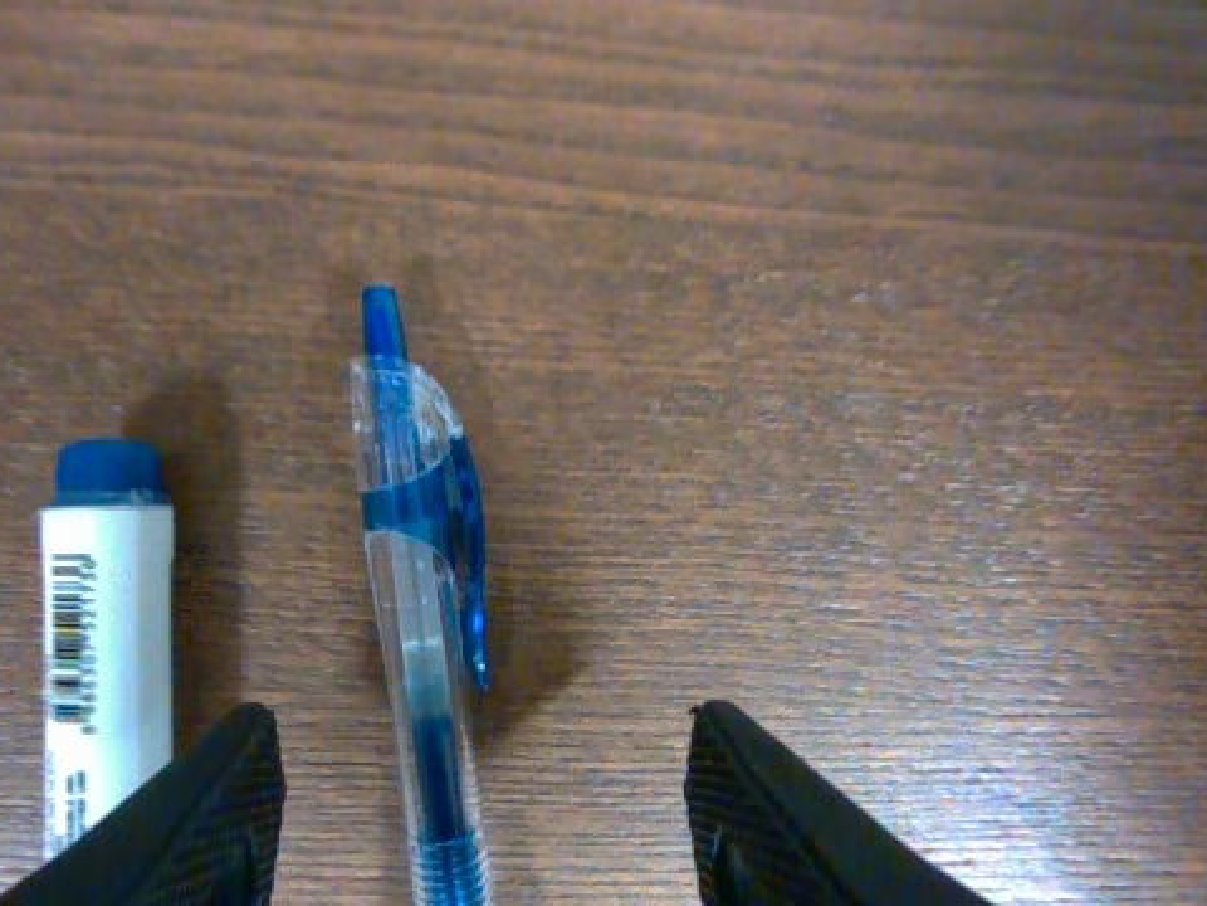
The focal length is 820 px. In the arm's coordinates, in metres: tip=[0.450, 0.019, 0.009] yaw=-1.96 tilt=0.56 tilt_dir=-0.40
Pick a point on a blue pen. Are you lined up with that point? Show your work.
Blue pen: pixel (418, 469)
Where the gripper would land: (485, 711)
Error right in the picture ≈ -0.010 m
Error up in the picture ≈ 0.033 m
Picture right, in the arm's axes = (cos(yaw), sin(yaw)) = (cos(-1.96), sin(-1.96)) = (-0.379, -0.925)
Picture up, in the arm's axes = (-sin(yaw), cos(yaw)) = (0.925, -0.379)
Move = error right × picture right + error up × picture up = -0.010 × (-0.379, -0.925) + 0.033 × (0.925, -0.379) = (0.034, -0.003) m
New position = tip + move = (0.450, 0.019) + (0.034, -0.003) = (0.484, 0.016) m
Length of the move = √(0.034² + (-0.003)²) = 0.034 m
Lined up (within 0.02 m)? 0.034 ≥ 0.02, so no
